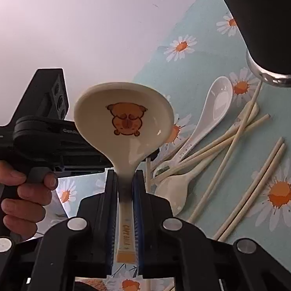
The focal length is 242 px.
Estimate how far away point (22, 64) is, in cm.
128.0
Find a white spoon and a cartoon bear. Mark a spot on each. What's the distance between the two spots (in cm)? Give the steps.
White spoon: pixel (211, 110), depth ~ 26.2 cm
Cartoon bear: pixel (121, 122), depth ~ 10.3 cm
Gap across the image ~ 10.3 cm
Depth gap = 26.2 - 10.3 = 15.9 cm
Total distance = sqrt(gap across the image**2 + depth gap**2) = sqrt(10.3**2 + 15.9**2) = 18.9 cm
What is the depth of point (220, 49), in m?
0.306
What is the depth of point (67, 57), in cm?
140.1
